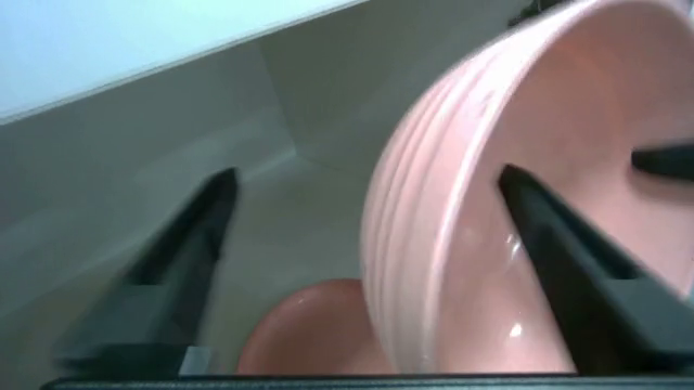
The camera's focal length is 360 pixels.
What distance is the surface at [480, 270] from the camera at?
175 mm

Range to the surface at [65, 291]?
433 mm

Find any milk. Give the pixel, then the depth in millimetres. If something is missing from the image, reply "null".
null

